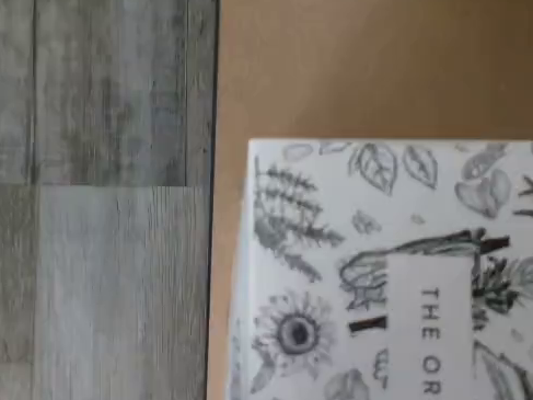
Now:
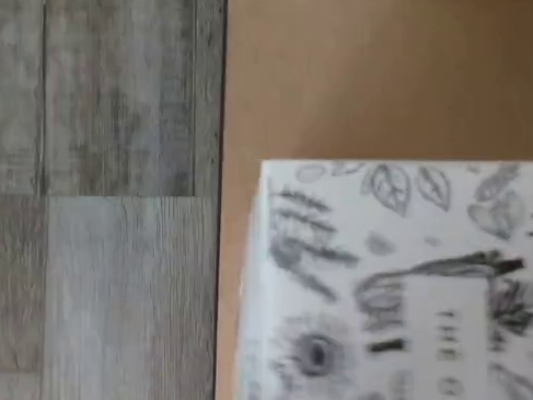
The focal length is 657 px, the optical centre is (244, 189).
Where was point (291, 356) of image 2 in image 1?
[273, 335]
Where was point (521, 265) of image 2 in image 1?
[507, 244]
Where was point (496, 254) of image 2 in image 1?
[482, 233]
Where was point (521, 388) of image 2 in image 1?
[502, 366]
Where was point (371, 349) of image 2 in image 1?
[353, 327]
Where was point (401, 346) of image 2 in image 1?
[383, 325]
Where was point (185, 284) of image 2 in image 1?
[177, 274]
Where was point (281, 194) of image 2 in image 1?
[268, 173]
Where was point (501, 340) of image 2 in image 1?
[485, 318]
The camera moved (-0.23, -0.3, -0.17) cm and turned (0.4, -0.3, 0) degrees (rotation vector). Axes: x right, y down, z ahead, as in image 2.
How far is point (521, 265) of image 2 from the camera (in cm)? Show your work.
Match in image 1: (507, 244)
Lens distortion: small
With the camera's turn undone = (507, 244) rotated by (-0.4, 0.3, 0) degrees = (511, 249)
Parallax in y = 249 − 265 = -16 px
Pixels from centre = 249 − 189 = 60 px
Depth = (focal length × move down − pixels from centre × move ahead) ÷ parallax = (657 × (-0.3) − 60 × (-0.17)) ÷ (-16) = (-197.1 − (-10.2)) ÷ (-16) = -186.9 ÷ (-16) = 11.7 cm
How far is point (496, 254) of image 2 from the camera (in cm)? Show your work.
Match in image 1: (482, 233)
Lens distortion: small
With the camera's turn undone = (482, 233) rotated by (-0.4, 0.3, 0) degrees = (486, 238)
Parallax in y = 238 − 254 = -16 px
Pixels from centre = 238 − 189 = 49 px
Depth = (focal length × move down − pixels from centre × move ahead) ÷ parallax = (657 × (-0.3) − 49 × (-0.17)) ÷ (-16) = (-197.1 − (-8.33)) ÷ (-16) = -188.77 ÷ (-16) = 11.8 cm
